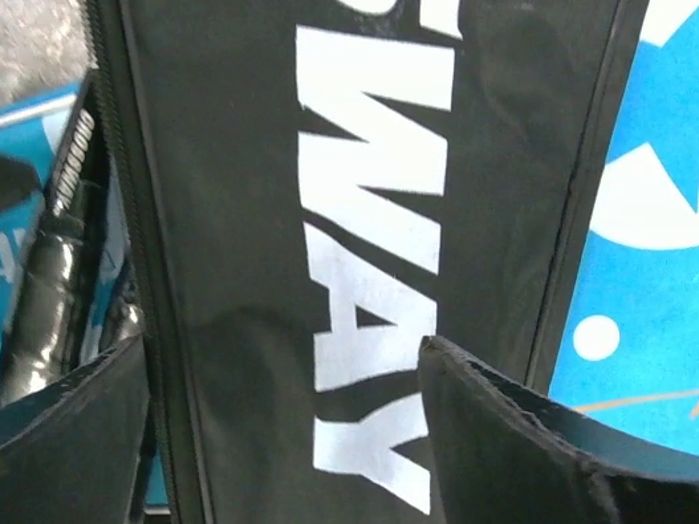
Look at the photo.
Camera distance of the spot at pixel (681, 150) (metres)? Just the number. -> 0.203
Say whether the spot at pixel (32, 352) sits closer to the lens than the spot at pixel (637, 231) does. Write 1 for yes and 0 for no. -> 1
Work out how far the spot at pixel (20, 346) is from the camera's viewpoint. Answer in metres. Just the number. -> 0.162
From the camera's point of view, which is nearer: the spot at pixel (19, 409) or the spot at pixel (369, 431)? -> spot at pixel (19, 409)
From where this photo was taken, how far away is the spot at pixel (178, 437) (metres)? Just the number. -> 0.184
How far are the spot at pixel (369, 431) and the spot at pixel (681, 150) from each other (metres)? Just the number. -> 0.142
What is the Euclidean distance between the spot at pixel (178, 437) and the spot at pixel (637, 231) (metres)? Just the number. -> 0.171
